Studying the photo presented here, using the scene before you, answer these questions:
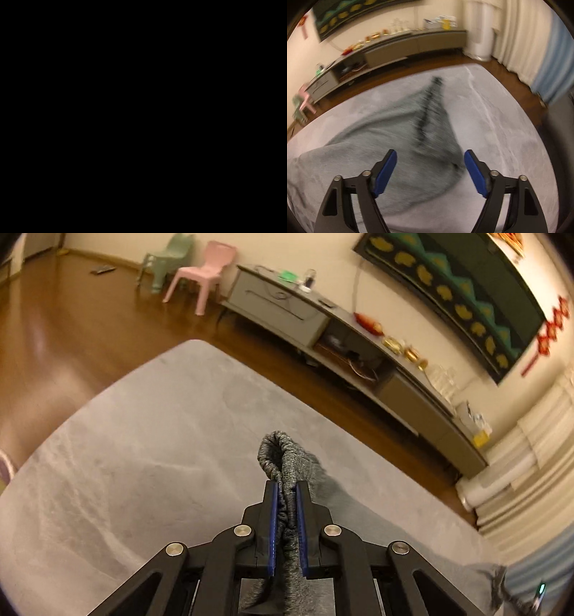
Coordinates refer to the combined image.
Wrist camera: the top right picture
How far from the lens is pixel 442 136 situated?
203 mm

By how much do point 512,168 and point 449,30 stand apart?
1.46 m

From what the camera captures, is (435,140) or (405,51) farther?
(405,51)

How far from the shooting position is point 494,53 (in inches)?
50.01

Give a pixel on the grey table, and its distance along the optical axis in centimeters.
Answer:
(502, 125), 20.8 centimeters

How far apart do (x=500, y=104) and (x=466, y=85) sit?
106mm

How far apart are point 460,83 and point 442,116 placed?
0.405ft

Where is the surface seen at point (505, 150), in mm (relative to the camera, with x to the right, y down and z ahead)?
(152, 59, 177)

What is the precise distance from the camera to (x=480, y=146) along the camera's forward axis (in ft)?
0.62

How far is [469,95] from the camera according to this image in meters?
0.26

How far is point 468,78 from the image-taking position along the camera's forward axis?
300mm

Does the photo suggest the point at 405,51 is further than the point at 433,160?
Yes

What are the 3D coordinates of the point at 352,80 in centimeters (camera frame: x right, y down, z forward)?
(-114.8, -59.7, 125.8)

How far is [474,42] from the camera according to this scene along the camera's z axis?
1111 millimetres

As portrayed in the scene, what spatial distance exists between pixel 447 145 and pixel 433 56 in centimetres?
152.0

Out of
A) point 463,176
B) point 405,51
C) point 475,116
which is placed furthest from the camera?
point 405,51

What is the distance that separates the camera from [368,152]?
0.640 feet

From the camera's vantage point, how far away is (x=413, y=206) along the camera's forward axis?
0.453 ft
